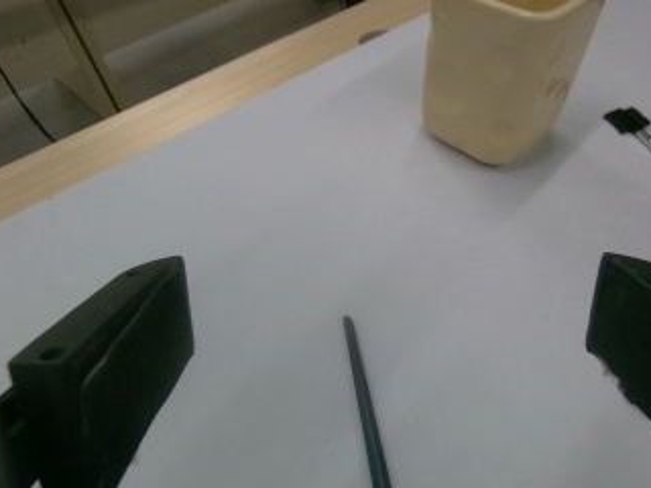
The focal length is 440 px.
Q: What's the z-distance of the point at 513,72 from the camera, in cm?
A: Approximately 24.8 centimeters.
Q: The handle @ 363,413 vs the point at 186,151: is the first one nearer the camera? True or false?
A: True
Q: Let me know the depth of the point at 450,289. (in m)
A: About 0.252 meters from the camera.
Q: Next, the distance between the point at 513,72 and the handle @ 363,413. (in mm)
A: Close to 206 millimeters.
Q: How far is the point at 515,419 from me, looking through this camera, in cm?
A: Approximately 20.5 centimeters.
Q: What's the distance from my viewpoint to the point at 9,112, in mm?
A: I'd estimate 1370 millimeters.
